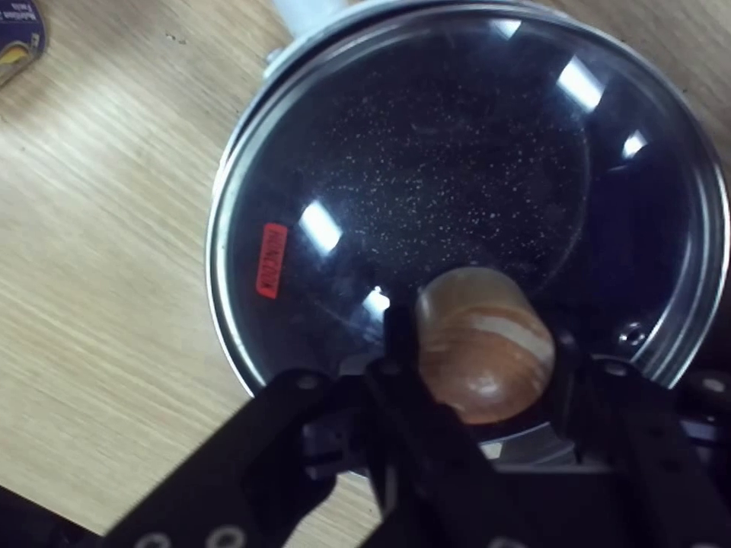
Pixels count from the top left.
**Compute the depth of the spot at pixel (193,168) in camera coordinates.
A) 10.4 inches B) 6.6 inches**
A

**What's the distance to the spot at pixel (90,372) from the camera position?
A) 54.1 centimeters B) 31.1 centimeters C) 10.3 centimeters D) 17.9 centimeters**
B

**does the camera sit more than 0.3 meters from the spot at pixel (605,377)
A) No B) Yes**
A

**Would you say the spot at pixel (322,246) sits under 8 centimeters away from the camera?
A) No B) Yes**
A

